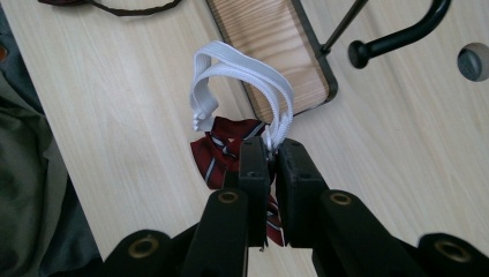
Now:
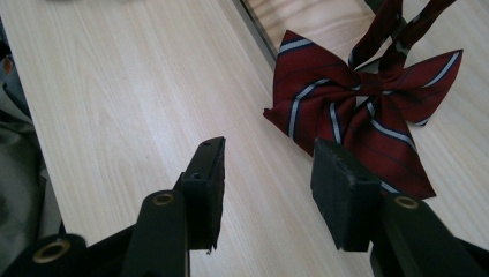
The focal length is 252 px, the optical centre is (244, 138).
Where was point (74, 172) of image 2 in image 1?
[86, 163]
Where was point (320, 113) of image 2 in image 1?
hidden
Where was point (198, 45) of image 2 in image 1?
[190, 70]
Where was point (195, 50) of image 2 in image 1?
[187, 73]
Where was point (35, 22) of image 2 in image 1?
[43, 28]
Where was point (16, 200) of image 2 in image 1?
[24, 177]
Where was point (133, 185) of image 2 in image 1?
[136, 175]
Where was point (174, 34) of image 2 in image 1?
[171, 57]
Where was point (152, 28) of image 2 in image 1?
[152, 50]
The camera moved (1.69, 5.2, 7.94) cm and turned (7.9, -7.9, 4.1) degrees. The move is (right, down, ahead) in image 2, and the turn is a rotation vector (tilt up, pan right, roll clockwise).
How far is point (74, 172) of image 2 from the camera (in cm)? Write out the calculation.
Match in image 1: (86, 163)
Lens distortion: small
With the camera's turn undone = (86, 163) rotated by (-7.9, 7.9, -4.1) degrees = (131, 205)
Disparity in x = 131 - 74 = 57 px
Pixels from centre = 131 - 244 = -113 px
Depth = (focal length * move right - pixels from centre * move ahead) / disparity = (252 * 1.69 - (-113) * 7.94) / 57 = (425.88 - (-897.22)) / 57 = 1323.1 / 57 = 23.2 cm
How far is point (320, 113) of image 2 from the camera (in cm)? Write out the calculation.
Match in image 1: hidden, so can't triangulate
Estimated depth ≈ 18.1 cm
